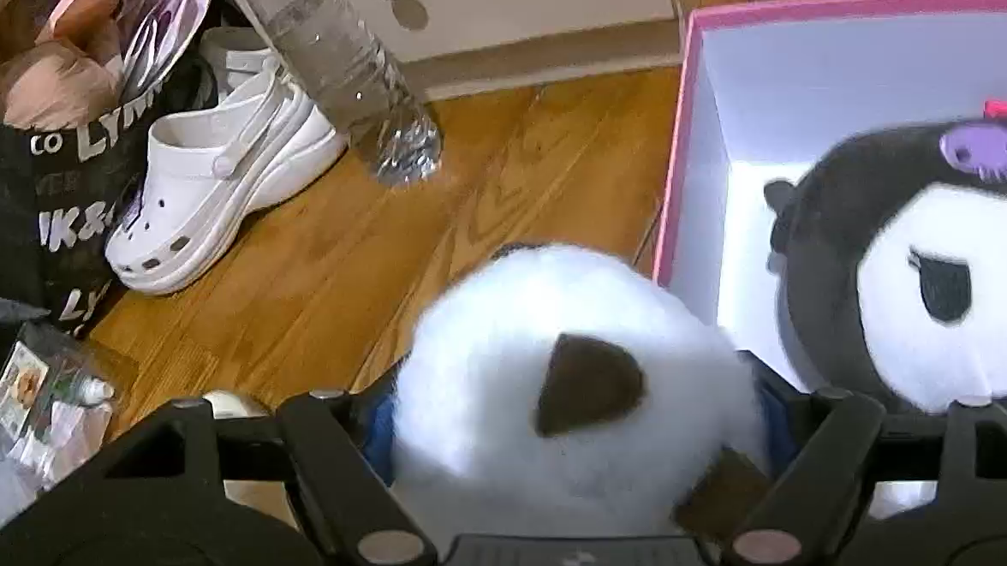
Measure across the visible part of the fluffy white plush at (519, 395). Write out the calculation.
True span ≈ 6.2 cm
Edges: (395, 406), (751, 377)
Span in pixels = √((751 − 395)² + (406 − 377)²) = 357 px
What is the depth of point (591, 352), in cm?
9.8
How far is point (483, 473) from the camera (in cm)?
9.2
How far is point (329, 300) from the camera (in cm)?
41.1
